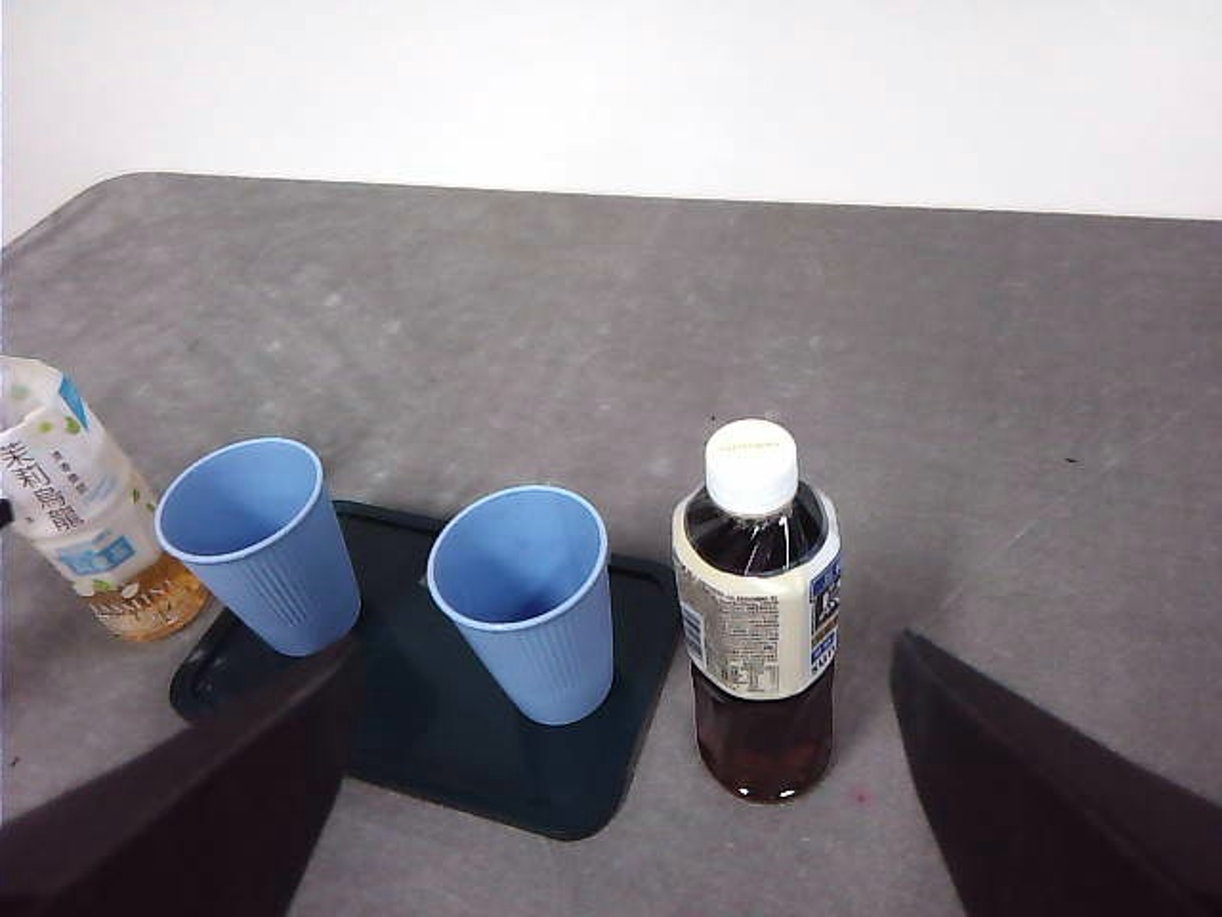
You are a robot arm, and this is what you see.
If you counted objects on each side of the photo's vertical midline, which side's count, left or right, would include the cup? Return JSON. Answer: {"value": "left"}
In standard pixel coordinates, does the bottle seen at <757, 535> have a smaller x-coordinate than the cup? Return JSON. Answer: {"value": "no"}
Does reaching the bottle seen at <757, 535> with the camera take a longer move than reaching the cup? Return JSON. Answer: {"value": "no"}
